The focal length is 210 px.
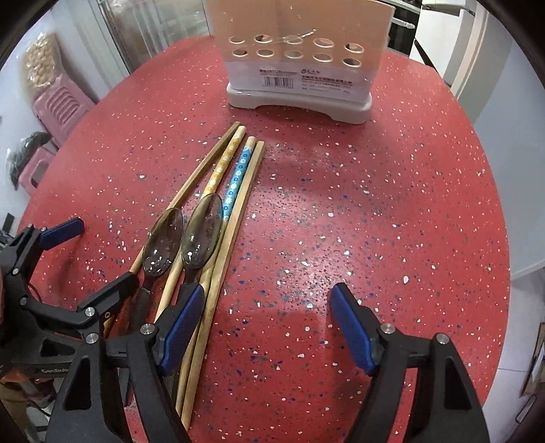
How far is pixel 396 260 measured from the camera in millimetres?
126

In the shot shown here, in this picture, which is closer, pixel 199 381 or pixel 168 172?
pixel 199 381

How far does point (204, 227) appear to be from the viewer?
0.134 metres

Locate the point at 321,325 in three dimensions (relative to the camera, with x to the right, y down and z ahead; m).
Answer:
(0.032, 0.056, 0.116)

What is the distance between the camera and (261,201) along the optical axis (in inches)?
5.93

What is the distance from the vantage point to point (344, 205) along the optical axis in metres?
0.145

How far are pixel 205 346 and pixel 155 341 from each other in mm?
55

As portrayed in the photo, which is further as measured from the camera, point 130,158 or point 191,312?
point 130,158

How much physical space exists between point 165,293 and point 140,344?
0.068 meters

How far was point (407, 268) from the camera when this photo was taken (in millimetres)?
123

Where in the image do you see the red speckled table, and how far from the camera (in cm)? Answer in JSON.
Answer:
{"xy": [340, 204], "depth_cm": 14.5}

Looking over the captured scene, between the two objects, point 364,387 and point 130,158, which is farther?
point 130,158

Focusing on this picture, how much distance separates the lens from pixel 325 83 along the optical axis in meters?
0.147

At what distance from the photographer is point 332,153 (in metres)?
0.164

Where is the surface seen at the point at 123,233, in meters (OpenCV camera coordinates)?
(-0.125, 0.000, 0.152)

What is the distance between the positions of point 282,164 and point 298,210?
0.143 feet

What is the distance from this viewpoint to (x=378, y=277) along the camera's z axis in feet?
0.404

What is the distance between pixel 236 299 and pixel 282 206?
0.231ft
